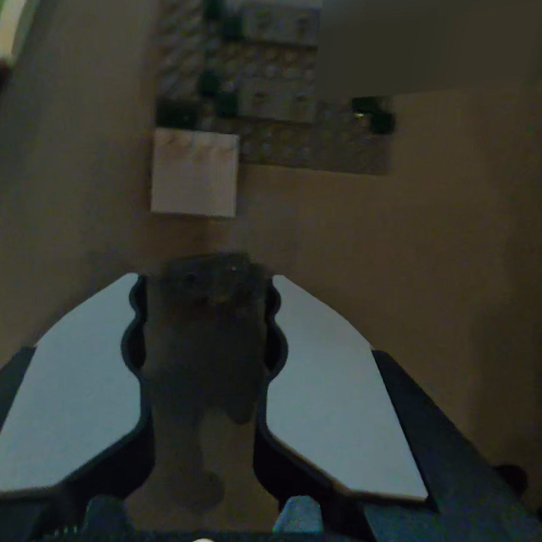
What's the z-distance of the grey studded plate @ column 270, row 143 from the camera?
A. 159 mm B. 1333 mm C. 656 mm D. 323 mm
A

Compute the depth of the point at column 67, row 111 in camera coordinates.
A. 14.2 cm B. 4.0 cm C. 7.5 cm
A

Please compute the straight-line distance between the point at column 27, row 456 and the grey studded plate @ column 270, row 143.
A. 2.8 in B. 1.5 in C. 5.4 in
C

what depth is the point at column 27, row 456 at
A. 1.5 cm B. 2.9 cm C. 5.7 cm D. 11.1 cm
C

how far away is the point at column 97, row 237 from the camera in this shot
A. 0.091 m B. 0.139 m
B

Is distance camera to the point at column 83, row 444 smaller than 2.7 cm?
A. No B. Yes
A

